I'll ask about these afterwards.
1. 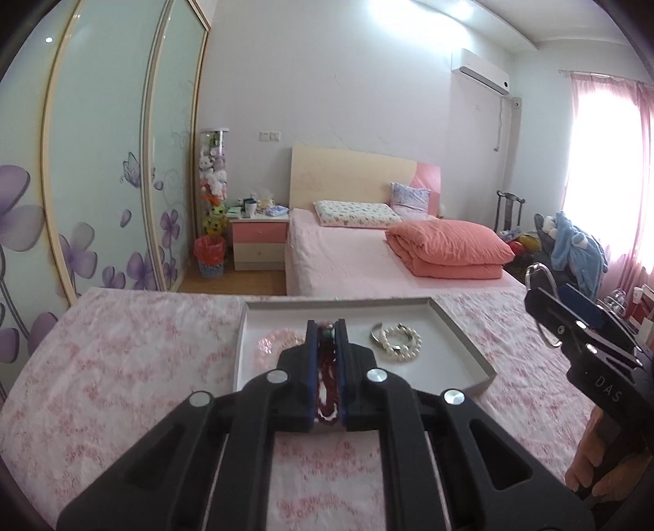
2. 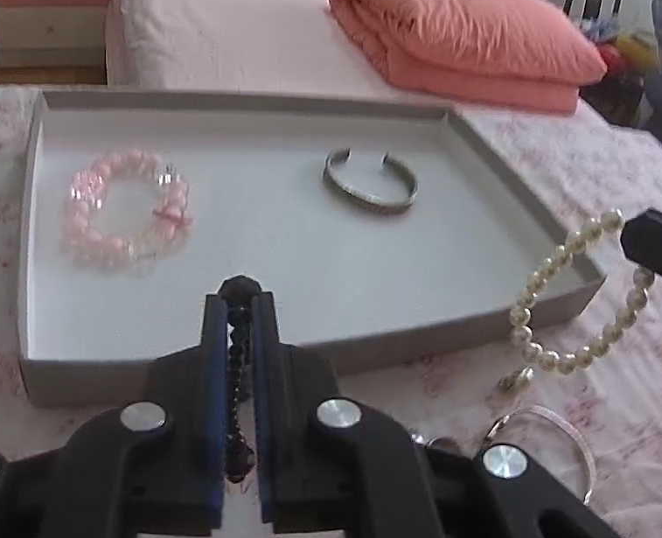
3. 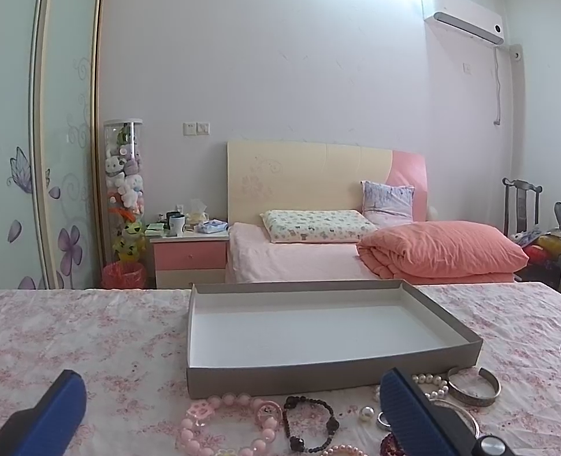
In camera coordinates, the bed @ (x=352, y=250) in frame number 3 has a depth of 1.889 meters.
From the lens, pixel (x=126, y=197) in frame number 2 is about 0.294 meters away.
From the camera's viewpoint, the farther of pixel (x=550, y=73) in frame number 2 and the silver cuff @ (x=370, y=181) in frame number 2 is pixel (x=550, y=73) in frame number 2.
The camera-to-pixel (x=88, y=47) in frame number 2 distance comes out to 1.684 meters.
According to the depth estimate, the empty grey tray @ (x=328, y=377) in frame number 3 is 0.307 meters from the camera.
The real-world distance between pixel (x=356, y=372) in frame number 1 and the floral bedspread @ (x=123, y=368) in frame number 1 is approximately 0.344 meters.
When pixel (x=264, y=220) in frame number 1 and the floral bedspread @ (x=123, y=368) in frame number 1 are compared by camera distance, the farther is pixel (x=264, y=220) in frame number 1.
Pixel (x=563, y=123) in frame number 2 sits 0.592 meters from the camera.
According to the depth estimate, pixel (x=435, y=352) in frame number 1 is 0.344 meters from the camera.
